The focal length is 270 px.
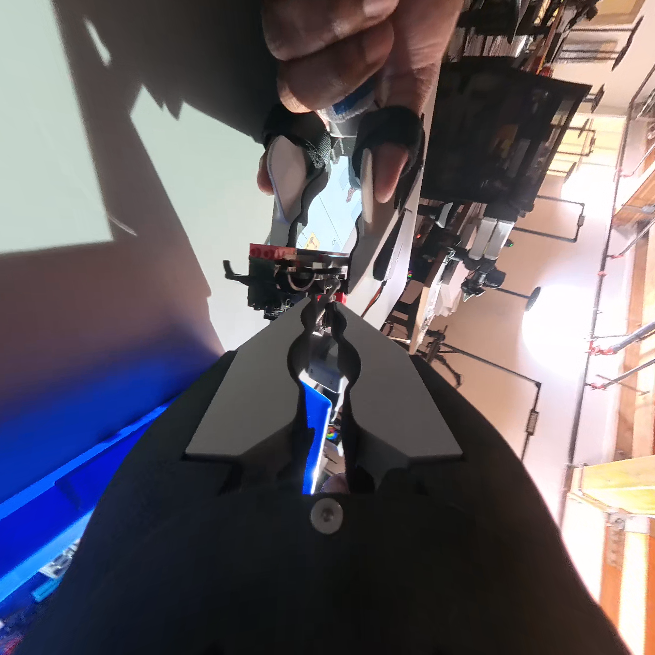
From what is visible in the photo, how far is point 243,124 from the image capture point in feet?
0.582

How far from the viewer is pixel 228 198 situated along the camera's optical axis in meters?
0.189

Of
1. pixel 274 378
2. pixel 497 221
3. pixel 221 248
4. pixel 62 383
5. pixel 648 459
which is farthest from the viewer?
pixel 648 459

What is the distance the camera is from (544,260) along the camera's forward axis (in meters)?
4.678

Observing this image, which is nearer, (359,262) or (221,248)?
(359,262)

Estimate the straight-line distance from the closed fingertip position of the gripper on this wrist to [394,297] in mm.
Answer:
615

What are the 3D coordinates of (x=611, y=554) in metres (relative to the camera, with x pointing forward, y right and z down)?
(2.728, 2.816, 2.250)

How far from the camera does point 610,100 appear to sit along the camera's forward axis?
4.789 meters

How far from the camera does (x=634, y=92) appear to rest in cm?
460.9

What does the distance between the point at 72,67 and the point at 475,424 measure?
0.627ft

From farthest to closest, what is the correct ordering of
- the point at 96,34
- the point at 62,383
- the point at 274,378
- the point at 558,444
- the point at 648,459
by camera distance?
the point at 558,444
the point at 648,459
the point at 62,383
the point at 96,34
the point at 274,378

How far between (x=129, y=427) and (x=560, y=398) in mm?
4777

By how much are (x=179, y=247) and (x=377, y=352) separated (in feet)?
0.478

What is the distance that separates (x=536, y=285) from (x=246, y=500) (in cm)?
564.4

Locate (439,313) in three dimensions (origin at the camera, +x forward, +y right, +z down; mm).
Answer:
(1797, 733, -93)

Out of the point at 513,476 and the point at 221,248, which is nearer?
the point at 513,476

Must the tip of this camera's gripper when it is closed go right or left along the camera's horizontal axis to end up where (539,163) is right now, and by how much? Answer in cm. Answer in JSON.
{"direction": "right", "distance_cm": 85.5}

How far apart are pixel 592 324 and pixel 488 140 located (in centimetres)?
437.9

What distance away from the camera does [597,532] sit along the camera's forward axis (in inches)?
113.85

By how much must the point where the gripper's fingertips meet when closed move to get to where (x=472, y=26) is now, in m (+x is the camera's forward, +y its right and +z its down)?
(0.770, 0.488, -0.997)

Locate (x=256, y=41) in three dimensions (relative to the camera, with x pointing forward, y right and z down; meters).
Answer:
(0.164, -0.042, -0.170)

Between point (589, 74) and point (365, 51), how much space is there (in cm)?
752.9

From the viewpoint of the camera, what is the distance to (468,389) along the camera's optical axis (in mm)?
3836

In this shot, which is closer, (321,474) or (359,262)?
(359,262)

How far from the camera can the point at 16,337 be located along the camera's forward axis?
123mm

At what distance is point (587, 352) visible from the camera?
376.8 centimetres

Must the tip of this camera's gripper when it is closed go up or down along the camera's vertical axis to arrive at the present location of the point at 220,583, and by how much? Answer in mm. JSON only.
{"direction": "down", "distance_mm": 54}
